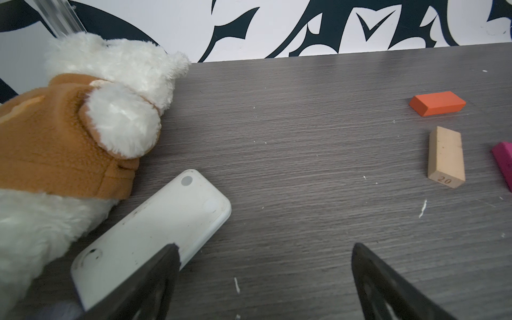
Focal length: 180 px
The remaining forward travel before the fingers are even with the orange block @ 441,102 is 19.7 cm.
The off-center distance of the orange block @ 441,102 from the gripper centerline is 26.0 cm right.
